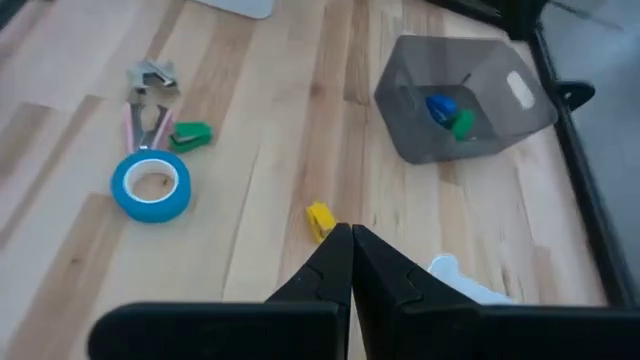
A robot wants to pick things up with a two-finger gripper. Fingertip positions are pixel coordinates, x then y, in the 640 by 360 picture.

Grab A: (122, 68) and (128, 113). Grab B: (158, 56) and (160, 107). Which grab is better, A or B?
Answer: B

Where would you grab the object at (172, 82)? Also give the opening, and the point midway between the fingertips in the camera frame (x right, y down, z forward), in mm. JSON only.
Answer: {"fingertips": [[126, 56], [185, 105]], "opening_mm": 87, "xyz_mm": [-175, -109, 347]}

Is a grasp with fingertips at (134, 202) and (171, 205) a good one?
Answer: No

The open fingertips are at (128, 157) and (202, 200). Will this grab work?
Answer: Yes

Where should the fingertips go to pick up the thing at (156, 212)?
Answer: [[103, 206], [200, 175]]

